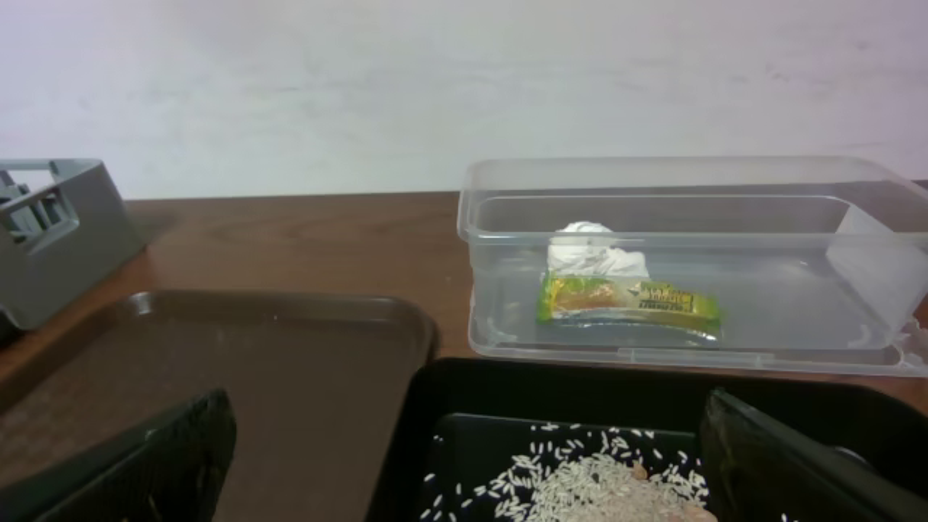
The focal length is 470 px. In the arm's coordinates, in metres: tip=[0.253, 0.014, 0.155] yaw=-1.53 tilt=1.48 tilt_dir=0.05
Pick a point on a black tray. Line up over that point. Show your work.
Black tray: pixel (474, 399)
Going straight down, the gripper lands: below the picture
Error right in the picture ≈ -0.005 m
Error up in the picture ≈ 0.150 m
Picture right, in the arm's axes = (cos(yaw), sin(yaw)) = (cos(-1.53), sin(-1.53)) = (0.041, -0.999)
Picture up, in the arm's axes = (-sin(yaw), cos(yaw)) = (0.999, 0.041)
Move = error right × picture right + error up × picture up = -0.005 × (0.041, -0.999) + 0.150 × (0.999, 0.041) = (0.150, 0.011) m
Target = tip + move = (0.253, 0.014) + (0.150, 0.011) = (0.403, 0.025) m
Distance to move = √(0.150² + 0.011²) = 0.150 m
Lined up to begin with (within 0.02 m)? 0.150 ≥ 0.02, so no
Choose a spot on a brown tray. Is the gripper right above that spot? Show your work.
Brown tray: pixel (313, 357)
Going straight down, the gripper lands: below the picture
Error right in the picture ≈ -0.127 m
Error up in the picture ≈ 0.208 m
Picture right, in the arm's axes = (cos(yaw), sin(yaw)) = (cos(-1.53), sin(-1.53)) = (0.041, -0.999)
Picture up, in the arm's axes = (-sin(yaw), cos(yaw)) = (0.999, 0.041)
Move = error right × picture right + error up × picture up = -0.127 × (0.041, -0.999) + 0.208 × (0.999, 0.041) = (0.203, 0.135) m
Target = tip + move = (0.253, 0.014) + (0.203, 0.135) = (0.456, 0.149) m
Distance to move = √(0.203² + 0.135²) = 0.244 m
Lined up (within 0.02 m)? 0.244 ≥ 0.02, so no
